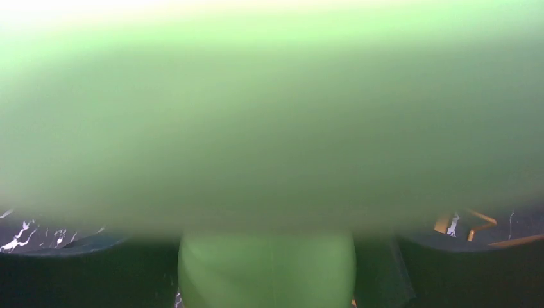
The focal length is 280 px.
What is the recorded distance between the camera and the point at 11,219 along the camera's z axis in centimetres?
37.7

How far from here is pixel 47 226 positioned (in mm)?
370

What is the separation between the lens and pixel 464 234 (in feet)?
1.122

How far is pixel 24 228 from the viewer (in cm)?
37.1

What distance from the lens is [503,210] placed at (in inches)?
13.86

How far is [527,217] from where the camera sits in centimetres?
34.7
